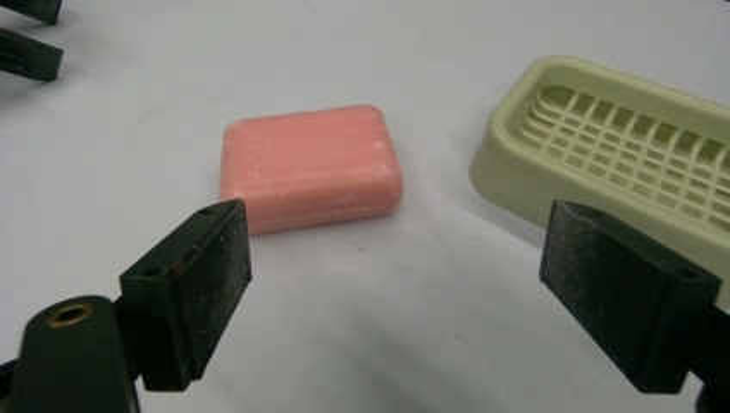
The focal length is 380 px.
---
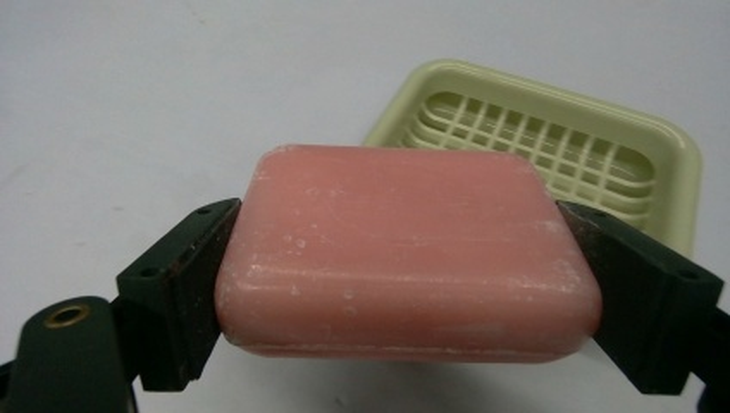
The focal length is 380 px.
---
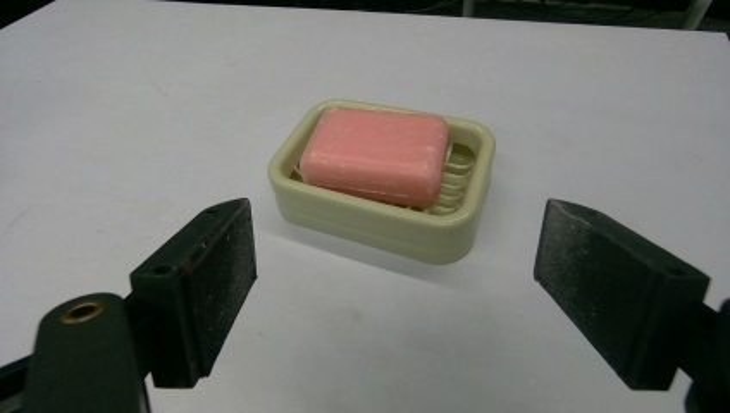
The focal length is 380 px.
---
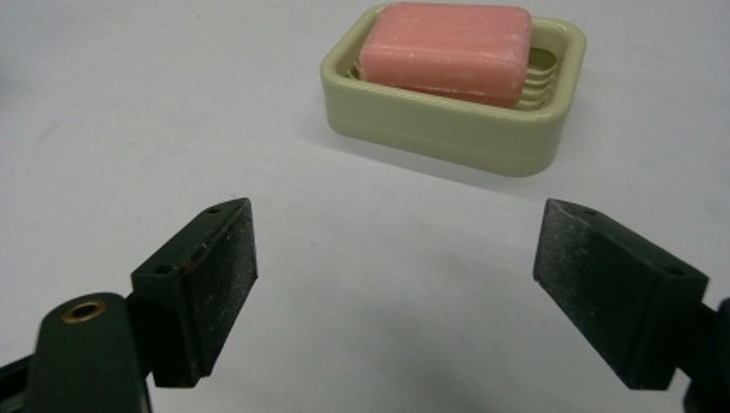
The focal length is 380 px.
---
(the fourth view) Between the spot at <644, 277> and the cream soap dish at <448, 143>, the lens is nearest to the spot at <644, 277>.
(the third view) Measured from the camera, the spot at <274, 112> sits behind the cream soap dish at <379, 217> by 4.4 inches.
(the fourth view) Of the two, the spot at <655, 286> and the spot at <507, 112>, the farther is the spot at <507, 112>.
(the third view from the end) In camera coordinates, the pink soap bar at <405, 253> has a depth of 2.8 inches.
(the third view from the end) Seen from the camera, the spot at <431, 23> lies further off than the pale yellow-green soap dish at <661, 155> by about 3.8 inches.
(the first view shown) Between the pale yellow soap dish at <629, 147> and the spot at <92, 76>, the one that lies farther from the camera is the spot at <92, 76>.
